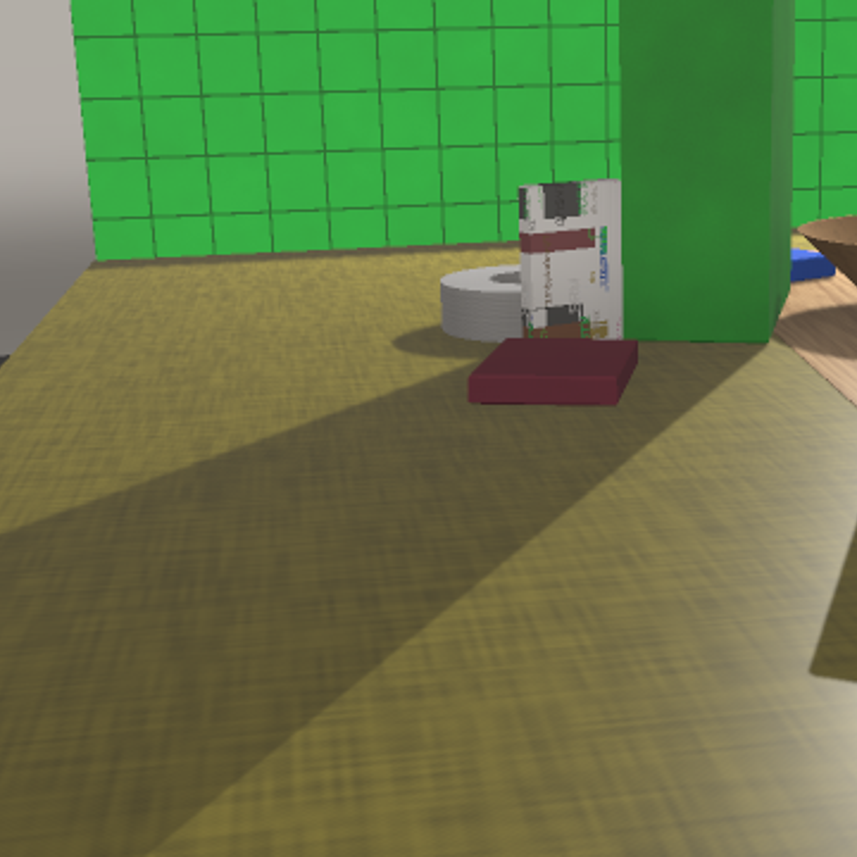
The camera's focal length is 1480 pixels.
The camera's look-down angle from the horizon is 15°.
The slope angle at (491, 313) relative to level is 90°.
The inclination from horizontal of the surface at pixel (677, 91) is 90°.
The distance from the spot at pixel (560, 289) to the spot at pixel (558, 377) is 9 centimetres.
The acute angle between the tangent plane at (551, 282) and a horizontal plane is 90°.
